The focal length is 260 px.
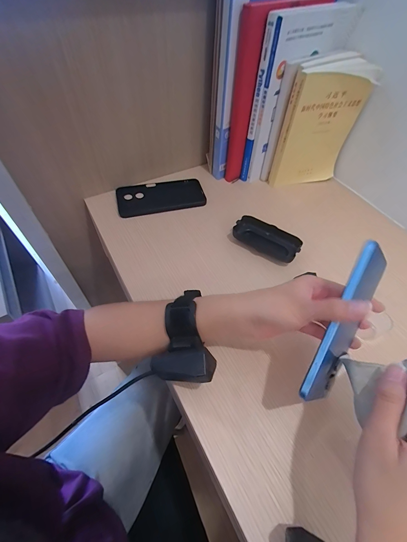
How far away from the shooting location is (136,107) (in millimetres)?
442

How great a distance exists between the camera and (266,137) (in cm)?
49.4

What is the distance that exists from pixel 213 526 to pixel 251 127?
1053 millimetres

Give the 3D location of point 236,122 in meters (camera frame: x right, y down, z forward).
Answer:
(0.059, -0.269, 0.479)

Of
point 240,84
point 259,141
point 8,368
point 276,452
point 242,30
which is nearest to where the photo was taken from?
point 8,368

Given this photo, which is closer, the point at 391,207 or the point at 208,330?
the point at 208,330

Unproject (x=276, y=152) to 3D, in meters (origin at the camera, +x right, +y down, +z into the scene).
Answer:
(0.141, -0.229, 0.510)

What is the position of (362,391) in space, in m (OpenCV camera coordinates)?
(0.141, 0.108, 0.235)

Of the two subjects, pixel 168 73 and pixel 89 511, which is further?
pixel 168 73

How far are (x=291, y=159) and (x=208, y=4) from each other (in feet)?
0.888

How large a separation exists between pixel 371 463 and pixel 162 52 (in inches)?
21.97

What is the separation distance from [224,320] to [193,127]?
406 mm

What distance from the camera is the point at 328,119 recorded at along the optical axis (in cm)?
46.9

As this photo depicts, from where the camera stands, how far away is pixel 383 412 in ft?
0.668

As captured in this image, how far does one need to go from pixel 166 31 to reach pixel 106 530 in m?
0.726

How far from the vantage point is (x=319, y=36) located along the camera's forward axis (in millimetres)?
412

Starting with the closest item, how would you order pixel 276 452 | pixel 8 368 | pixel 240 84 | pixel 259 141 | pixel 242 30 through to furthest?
pixel 8 368 < pixel 276 452 < pixel 242 30 < pixel 240 84 < pixel 259 141

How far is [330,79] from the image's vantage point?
411mm

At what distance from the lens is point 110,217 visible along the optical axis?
0.462 meters

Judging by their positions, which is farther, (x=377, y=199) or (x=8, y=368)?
(x=377, y=199)

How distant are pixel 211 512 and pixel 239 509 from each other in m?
0.726

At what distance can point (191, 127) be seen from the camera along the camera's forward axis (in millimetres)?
513

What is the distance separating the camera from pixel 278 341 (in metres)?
0.348
